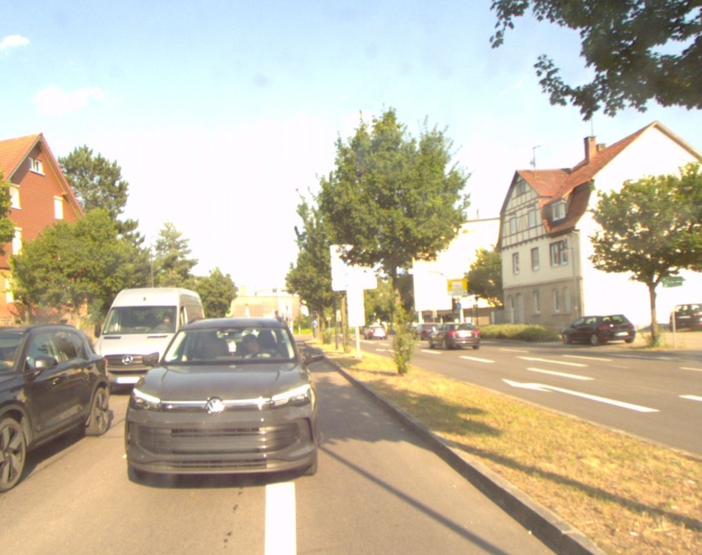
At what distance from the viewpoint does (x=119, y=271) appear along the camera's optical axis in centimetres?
2449

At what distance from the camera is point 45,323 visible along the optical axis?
112ft

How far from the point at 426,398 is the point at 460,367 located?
8.01 m

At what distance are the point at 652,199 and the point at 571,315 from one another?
47.3 feet

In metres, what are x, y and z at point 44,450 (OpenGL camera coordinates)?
(-3.43, -1.91, -5.54)

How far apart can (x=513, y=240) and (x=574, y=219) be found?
7.78m

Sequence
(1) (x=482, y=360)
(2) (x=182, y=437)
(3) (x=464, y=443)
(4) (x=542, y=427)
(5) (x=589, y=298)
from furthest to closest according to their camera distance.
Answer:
1. (5) (x=589, y=298)
2. (1) (x=482, y=360)
3. (4) (x=542, y=427)
4. (3) (x=464, y=443)
5. (2) (x=182, y=437)

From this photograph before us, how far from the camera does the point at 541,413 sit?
31.5 feet

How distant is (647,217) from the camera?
77.7 feet

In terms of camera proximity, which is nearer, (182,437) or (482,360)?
(182,437)

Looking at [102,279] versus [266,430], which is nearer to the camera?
[266,430]

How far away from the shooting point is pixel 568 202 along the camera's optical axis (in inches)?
1464

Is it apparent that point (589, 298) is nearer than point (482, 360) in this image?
No

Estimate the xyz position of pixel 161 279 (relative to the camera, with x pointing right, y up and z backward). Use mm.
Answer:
(-15820, -146, -43680)

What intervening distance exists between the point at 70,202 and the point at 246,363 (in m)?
36.3

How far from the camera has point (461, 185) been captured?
1390 centimetres

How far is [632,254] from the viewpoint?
25.3 metres

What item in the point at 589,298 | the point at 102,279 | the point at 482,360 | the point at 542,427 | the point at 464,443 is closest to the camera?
the point at 464,443

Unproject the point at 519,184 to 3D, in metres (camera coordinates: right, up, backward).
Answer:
(11.75, 6.52, -43.10)

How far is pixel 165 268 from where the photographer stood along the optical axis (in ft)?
167

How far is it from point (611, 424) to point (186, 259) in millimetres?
46085

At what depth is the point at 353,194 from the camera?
12.3m

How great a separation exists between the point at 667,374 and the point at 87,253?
21.3 metres
